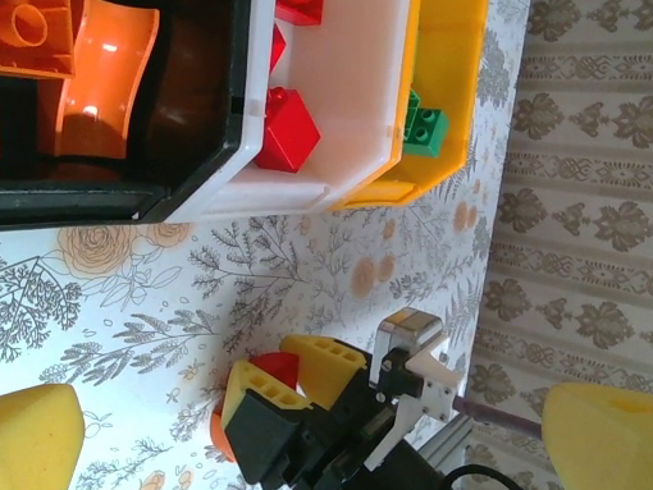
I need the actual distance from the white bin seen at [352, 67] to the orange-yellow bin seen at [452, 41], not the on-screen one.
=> 0.127 metres
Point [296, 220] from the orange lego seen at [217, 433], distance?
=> 0.153 metres
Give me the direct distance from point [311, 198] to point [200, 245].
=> 0.073 metres
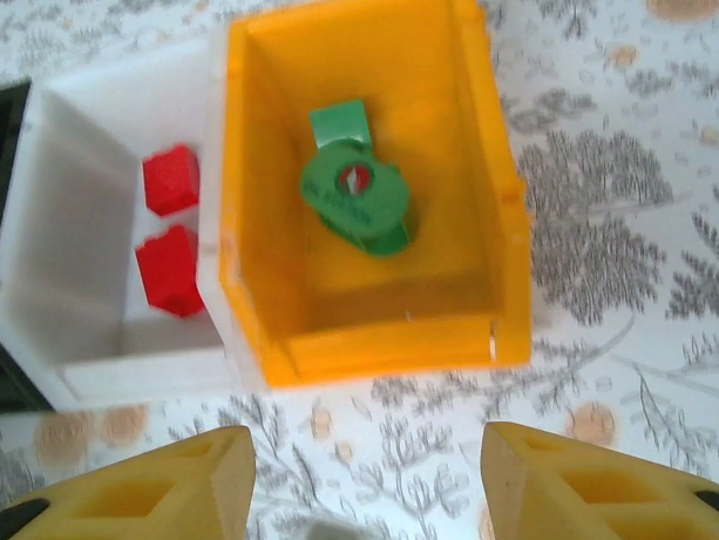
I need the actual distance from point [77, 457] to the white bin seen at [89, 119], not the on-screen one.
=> 0.200 metres
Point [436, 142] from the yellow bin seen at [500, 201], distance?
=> 0.110 metres
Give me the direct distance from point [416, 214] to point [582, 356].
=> 0.110 metres
